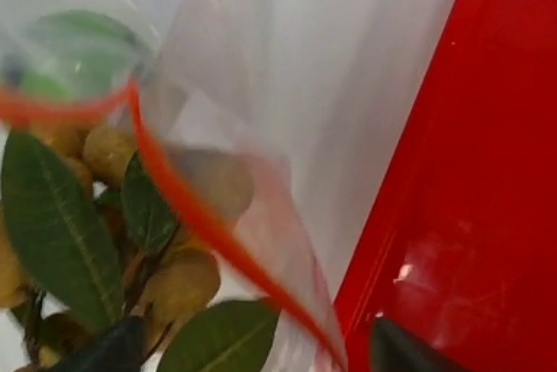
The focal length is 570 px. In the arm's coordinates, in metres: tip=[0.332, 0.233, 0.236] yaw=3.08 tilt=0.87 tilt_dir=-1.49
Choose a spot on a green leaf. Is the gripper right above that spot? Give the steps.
Green leaf: pixel (60, 239)
Where the gripper would land: (315, 282)
Offset right in the image ≈ -0.070 m
Offset up in the image ≈ 0.026 m
Image right, in the arm's axes = (cos(yaw), sin(yaw)) = (cos(3.08), sin(3.08)) = (-0.998, 0.062)
Image up, in the arm's axes = (-sin(yaw), cos(yaw)) = (-0.062, -0.998)
Move = offset right × image right + offset up × image up = -0.070 × (-0.998, 0.062) + 0.026 × (-0.062, -0.998) = (0.068, -0.030) m
New position = tip + move = (0.332, 0.233) + (0.068, -0.030) = (0.400, 0.203) m
Length of the move = √(0.068² + (-0.030)²) = 0.074 m
Lined up (within 0.02 m)? 0.074 ≥ 0.02, so no
